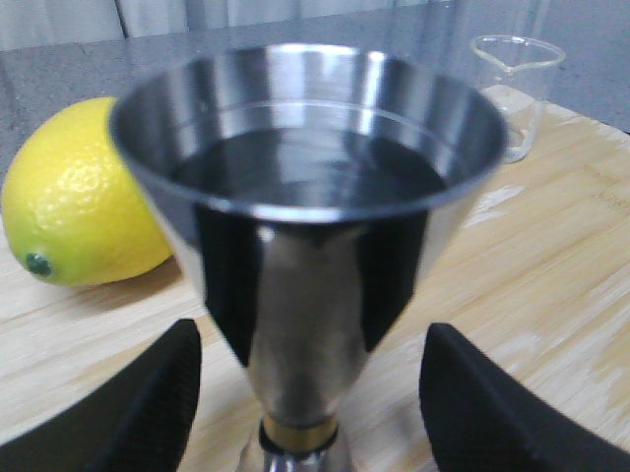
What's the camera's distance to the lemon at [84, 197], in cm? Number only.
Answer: 15.5
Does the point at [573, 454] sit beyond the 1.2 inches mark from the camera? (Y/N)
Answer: Y.
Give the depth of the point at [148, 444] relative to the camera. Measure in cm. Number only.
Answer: 8.2
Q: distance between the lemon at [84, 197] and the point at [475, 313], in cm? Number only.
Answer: 14.8
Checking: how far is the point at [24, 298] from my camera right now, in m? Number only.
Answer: 0.183
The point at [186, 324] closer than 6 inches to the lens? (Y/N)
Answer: Y.
